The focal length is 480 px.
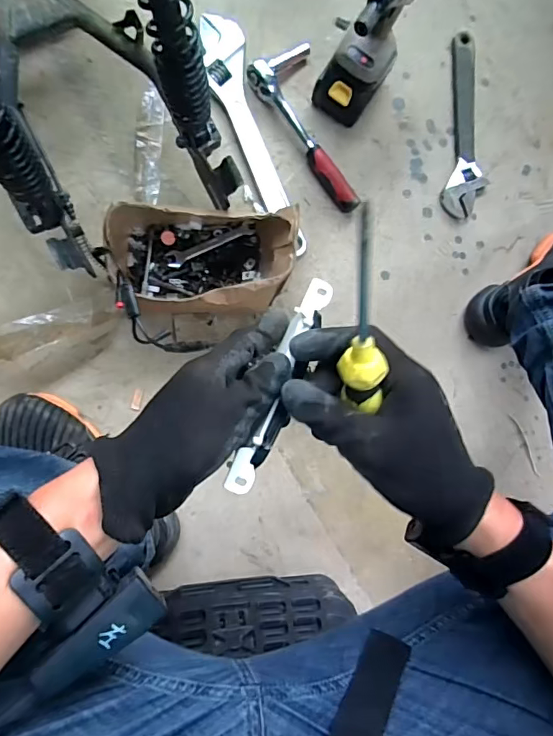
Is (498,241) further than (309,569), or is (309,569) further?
(498,241)

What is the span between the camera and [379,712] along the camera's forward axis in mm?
335

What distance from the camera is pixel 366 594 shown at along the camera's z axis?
2.185 ft

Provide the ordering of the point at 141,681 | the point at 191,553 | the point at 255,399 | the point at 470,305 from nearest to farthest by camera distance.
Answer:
the point at 255,399, the point at 141,681, the point at 191,553, the point at 470,305

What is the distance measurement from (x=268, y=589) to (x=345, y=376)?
44.3 cm

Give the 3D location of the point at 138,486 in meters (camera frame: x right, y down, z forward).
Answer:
(-0.073, 0.062, 0.252)

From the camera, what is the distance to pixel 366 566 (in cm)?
67.2

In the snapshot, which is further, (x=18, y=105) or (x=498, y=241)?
(x=498, y=241)

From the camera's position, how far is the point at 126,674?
315 mm

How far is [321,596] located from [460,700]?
0.868 ft

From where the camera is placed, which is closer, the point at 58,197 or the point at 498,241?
the point at 58,197

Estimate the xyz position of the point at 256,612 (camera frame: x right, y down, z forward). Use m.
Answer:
(-0.023, 0.285, 0.556)

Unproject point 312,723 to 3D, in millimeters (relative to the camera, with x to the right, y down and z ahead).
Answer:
(25, 245, 329)

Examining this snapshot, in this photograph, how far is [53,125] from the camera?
643 millimetres

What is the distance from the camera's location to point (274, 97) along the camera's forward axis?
0.662 metres

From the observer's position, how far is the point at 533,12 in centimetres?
76.4

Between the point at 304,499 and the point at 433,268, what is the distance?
391 millimetres

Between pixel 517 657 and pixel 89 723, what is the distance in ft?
0.945

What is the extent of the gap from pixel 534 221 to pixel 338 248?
32.0 cm

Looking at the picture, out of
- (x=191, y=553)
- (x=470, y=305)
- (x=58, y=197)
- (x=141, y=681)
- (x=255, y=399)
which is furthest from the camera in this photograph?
(x=470, y=305)

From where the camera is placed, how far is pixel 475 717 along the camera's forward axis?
32.9 centimetres

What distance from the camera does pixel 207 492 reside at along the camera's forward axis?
2.123ft

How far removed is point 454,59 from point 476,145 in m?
0.142
